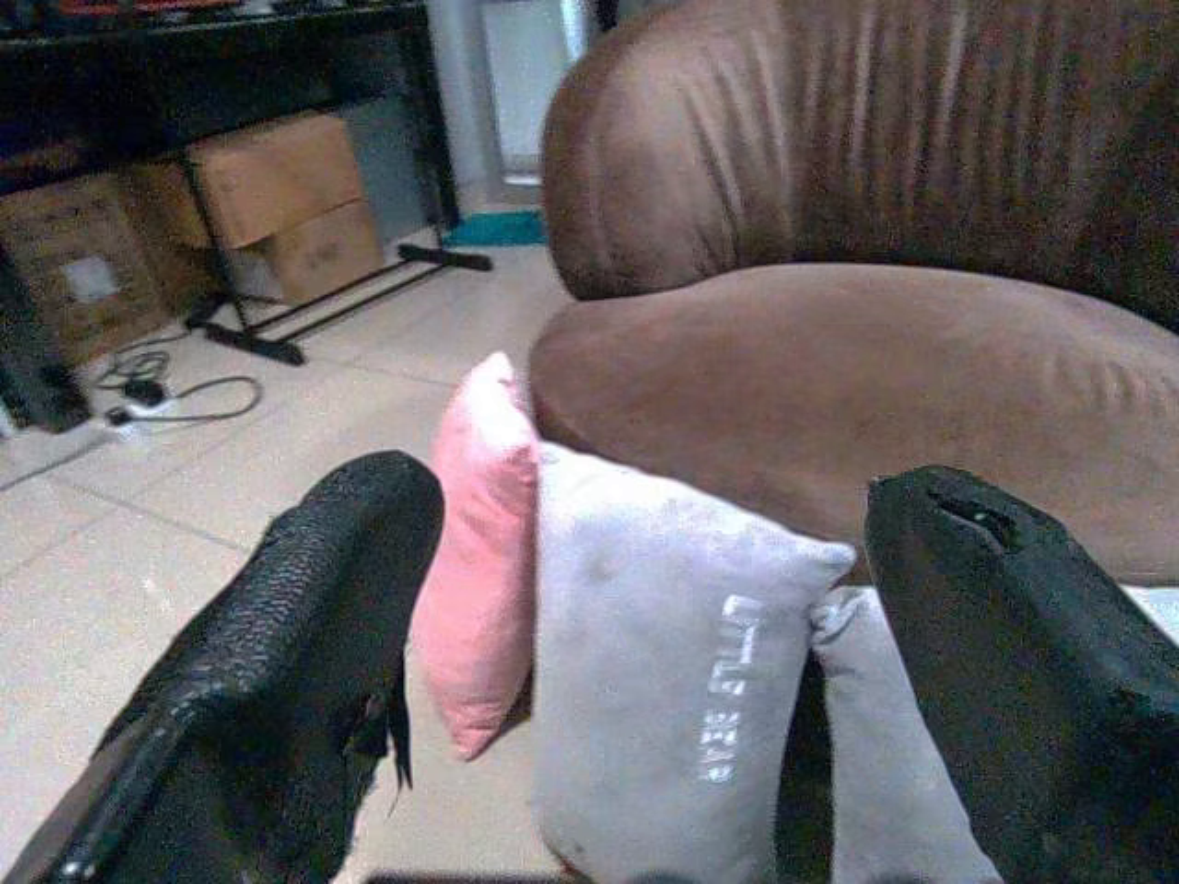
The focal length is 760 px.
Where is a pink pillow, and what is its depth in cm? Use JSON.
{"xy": [472, 627], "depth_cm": 78.4}
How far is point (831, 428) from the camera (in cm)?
60.2
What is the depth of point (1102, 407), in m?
0.587
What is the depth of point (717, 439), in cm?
62.5
